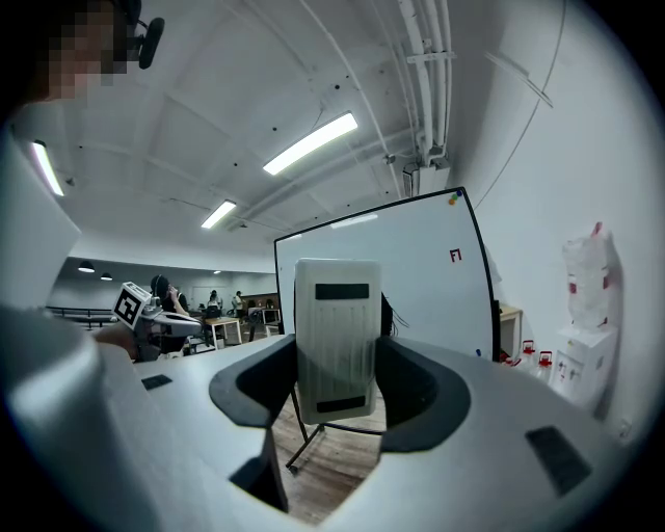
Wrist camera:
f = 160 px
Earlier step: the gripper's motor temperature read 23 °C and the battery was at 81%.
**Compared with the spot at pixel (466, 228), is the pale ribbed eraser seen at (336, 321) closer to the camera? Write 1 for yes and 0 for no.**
1

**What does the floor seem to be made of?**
The floor seems to be made of wood or wood-look planks.

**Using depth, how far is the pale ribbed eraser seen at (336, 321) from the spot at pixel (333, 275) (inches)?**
1.2 inches

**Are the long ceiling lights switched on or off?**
The long ceiling lights are switched on.

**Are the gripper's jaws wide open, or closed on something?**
Closed on a pale object

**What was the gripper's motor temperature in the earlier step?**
The gripper's motor temperature was 23 °C.

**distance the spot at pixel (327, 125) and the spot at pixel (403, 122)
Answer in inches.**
59.1 inches

